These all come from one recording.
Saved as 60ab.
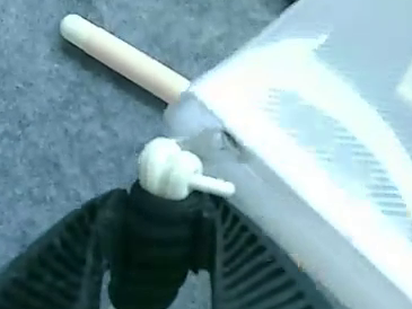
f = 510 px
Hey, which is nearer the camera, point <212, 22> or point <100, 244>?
point <100, 244>

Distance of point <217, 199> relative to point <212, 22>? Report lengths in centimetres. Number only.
11.4

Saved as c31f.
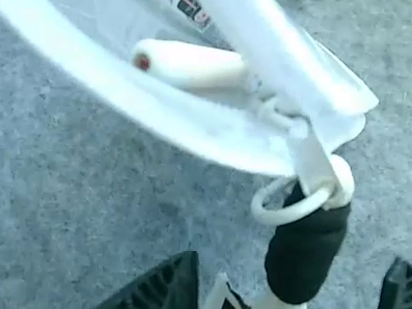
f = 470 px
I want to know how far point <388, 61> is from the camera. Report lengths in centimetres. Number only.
28.6

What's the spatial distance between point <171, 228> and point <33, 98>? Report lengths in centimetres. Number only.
10.9

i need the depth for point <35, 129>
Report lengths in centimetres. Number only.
25.5

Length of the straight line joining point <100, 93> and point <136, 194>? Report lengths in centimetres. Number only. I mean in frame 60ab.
9.6

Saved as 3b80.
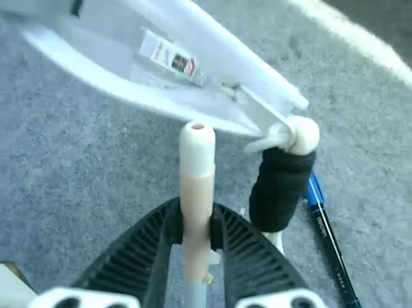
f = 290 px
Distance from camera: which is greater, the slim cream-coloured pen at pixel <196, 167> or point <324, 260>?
point <324, 260>

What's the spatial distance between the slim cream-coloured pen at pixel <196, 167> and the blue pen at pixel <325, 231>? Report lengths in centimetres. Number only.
15.1

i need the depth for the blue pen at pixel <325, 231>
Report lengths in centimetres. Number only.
21.9

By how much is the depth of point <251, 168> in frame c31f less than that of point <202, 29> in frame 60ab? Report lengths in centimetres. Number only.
12.1

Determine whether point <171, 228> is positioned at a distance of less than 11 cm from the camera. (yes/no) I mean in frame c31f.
No.

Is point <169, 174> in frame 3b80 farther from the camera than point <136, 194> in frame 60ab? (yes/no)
Yes.

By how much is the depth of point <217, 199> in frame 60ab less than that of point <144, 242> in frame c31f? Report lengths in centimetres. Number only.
9.9

